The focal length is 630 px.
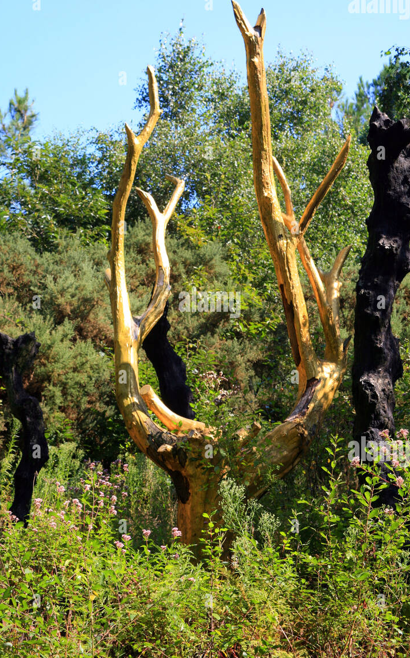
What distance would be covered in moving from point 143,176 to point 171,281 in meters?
5.21

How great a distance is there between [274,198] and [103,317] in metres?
5.10

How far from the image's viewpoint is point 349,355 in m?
8.63

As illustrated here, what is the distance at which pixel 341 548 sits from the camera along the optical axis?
3.71 meters

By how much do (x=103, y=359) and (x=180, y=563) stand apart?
576 centimetres

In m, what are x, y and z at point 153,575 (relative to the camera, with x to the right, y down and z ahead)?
(-0.27, 1.29, 3.30)

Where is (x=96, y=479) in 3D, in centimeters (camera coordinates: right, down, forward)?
(-115, 160, 670)

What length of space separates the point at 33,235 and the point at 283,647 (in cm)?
1041

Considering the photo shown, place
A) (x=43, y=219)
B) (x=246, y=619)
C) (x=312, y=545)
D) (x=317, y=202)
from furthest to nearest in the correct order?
1. (x=43, y=219)
2. (x=317, y=202)
3. (x=312, y=545)
4. (x=246, y=619)

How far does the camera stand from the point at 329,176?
5883 mm

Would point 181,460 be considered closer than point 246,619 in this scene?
No

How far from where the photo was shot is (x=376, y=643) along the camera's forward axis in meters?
3.13

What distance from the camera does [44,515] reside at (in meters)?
3.88

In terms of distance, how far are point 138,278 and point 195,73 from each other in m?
11.8

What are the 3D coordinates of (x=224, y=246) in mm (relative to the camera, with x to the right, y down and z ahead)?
(422, -1759, 13467)

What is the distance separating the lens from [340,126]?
24984mm

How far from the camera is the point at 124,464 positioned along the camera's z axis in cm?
689

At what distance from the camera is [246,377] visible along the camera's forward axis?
9.65 metres

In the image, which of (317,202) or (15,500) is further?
(317,202)

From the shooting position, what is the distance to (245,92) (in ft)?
69.2

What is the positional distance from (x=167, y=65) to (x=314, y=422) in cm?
1807

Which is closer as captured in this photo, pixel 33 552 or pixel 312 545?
pixel 33 552

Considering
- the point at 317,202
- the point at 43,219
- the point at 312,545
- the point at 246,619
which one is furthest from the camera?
the point at 43,219
